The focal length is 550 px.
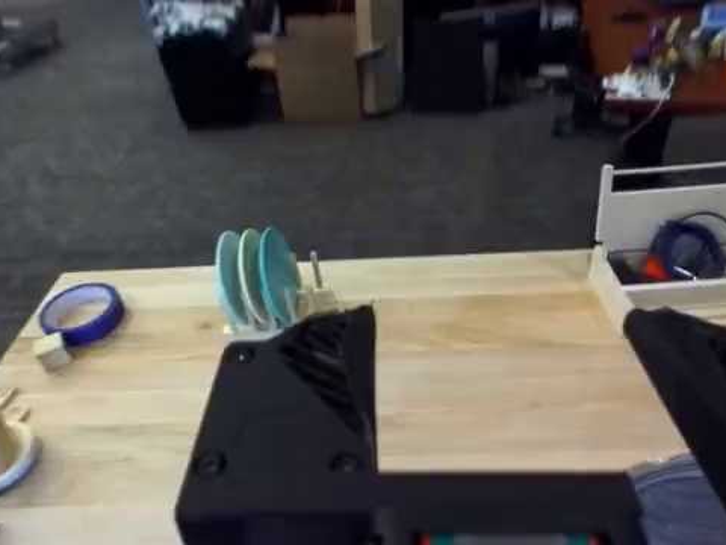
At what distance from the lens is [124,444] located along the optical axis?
0.573 metres

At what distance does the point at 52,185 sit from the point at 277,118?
1.303 meters

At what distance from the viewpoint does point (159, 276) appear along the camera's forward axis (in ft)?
2.593

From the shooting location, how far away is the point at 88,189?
2.911 meters

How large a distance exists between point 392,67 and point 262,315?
9.439ft

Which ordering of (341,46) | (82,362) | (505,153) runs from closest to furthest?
(82,362)
(505,153)
(341,46)

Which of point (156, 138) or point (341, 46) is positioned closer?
point (341, 46)

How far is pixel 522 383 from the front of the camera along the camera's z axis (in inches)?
23.09

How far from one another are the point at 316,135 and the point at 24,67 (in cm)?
304.1

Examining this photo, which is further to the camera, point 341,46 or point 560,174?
point 341,46

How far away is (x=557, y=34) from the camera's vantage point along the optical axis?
336.9 centimetres

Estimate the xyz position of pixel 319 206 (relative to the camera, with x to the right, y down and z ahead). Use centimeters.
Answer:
(-20.0, -30.6, 257.5)

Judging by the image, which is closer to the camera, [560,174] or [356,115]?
[560,174]

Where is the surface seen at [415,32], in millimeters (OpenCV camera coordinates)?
(293, -1339, 3086)

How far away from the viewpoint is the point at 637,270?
65.5 centimetres

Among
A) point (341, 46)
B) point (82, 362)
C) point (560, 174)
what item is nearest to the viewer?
point (82, 362)

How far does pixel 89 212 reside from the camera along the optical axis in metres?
2.726

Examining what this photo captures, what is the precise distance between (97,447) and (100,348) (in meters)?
0.150

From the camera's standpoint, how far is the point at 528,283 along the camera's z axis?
0.708m

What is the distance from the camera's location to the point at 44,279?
2.323 m

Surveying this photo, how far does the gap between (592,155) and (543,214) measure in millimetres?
618

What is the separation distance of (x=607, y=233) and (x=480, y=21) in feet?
9.004

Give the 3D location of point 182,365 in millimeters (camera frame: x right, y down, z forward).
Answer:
(-212, 109, 650)
